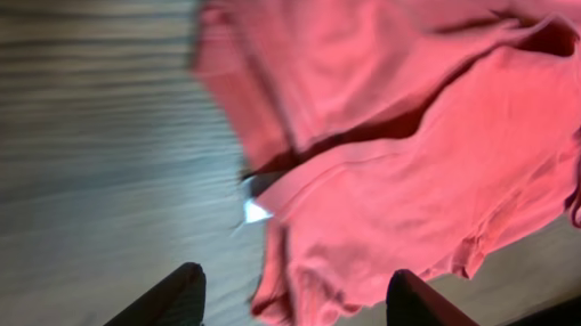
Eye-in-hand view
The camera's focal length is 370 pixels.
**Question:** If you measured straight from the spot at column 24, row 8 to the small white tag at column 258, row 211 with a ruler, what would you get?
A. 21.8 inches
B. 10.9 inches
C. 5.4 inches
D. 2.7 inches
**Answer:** C.

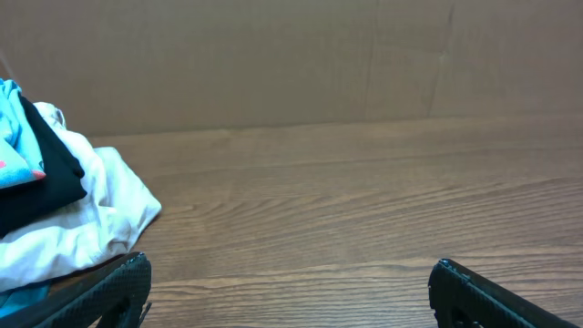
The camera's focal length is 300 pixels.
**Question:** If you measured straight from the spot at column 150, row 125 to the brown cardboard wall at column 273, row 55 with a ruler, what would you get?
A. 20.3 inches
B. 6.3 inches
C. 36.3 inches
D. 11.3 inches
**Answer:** D.

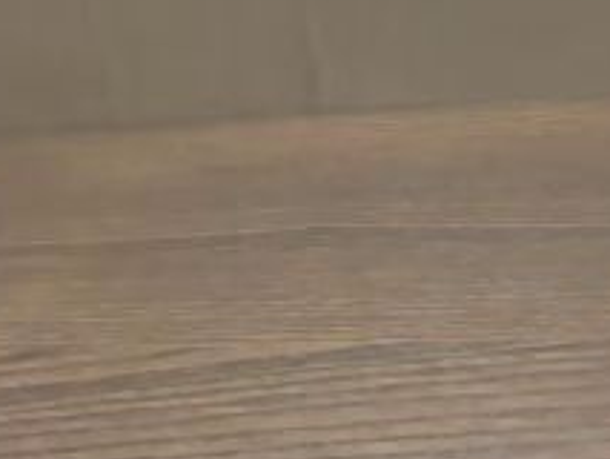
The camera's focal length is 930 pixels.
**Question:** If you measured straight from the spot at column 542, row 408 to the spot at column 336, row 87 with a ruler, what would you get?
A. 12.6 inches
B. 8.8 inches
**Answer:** A.

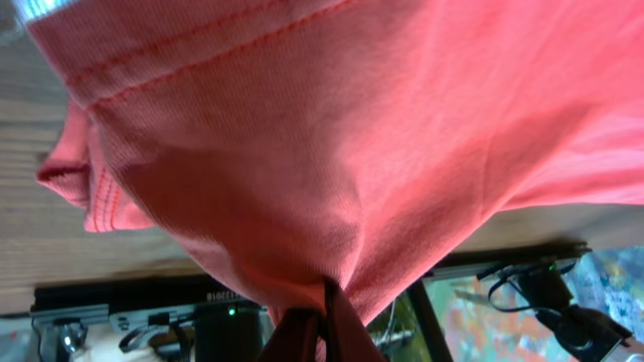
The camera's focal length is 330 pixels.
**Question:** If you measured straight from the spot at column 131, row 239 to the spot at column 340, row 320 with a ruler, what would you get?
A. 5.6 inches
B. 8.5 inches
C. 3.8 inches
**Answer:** B.

